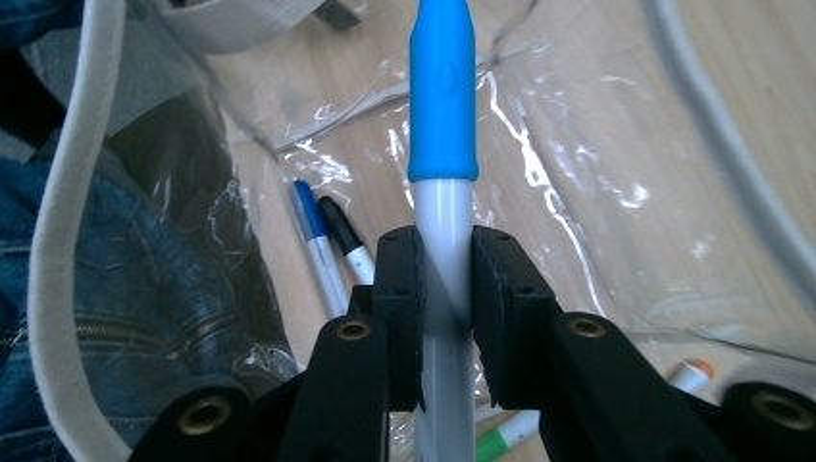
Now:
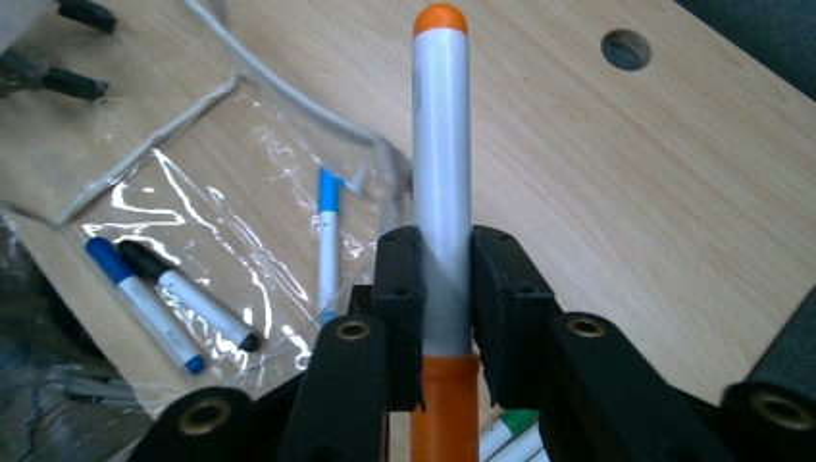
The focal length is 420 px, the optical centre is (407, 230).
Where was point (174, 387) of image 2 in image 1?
hidden
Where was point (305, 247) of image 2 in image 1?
hidden
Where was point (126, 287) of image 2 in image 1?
[316, 246]
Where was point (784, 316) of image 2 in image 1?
out of view
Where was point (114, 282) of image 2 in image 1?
[307, 236]
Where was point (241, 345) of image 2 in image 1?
hidden
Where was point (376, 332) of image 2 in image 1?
on the gripper
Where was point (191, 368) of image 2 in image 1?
hidden
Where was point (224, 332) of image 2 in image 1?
hidden
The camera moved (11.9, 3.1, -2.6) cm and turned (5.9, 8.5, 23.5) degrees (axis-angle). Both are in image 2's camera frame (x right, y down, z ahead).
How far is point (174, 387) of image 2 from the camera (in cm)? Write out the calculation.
Same point in image 1: hidden, so can't triangulate
Depth by eye ≈ 30.1 cm
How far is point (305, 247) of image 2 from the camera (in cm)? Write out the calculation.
Same point in image 1: hidden, so can't triangulate
Depth by eye ≈ 33.6 cm
